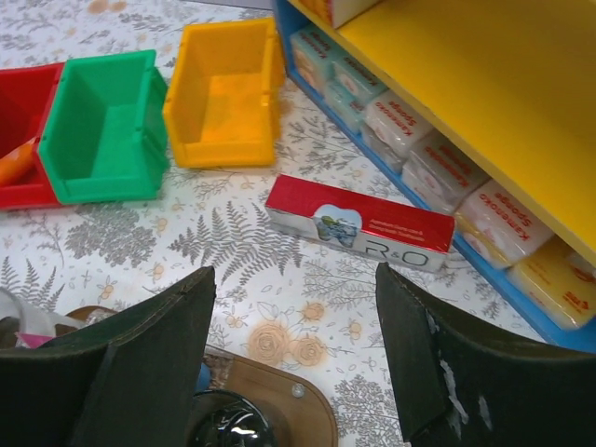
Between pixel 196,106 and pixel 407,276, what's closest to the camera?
The nearer one is pixel 407,276.
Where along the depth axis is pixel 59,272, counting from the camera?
42.9 cm.
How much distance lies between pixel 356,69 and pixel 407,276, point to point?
approx 23.3 cm
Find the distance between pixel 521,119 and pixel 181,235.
35.4 cm
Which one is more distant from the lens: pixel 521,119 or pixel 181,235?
Pixel 181,235, it's more distant.
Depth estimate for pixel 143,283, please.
41.0 cm or so.
